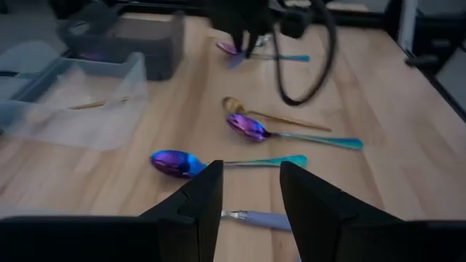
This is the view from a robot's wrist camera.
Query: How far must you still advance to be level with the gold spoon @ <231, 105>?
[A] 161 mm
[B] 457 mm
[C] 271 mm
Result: C
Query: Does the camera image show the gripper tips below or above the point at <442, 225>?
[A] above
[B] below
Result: A
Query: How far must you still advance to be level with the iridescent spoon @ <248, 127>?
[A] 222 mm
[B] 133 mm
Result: A
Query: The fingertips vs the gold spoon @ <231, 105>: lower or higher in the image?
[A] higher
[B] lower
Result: B
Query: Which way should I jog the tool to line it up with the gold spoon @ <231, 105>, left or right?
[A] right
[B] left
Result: B
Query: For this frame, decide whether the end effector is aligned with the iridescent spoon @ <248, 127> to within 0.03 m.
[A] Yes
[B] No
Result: B
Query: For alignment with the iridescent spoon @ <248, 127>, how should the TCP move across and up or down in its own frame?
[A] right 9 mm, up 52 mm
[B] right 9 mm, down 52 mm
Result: B
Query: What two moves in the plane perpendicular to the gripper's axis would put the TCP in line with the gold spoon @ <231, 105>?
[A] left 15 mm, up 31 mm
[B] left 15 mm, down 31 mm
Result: B
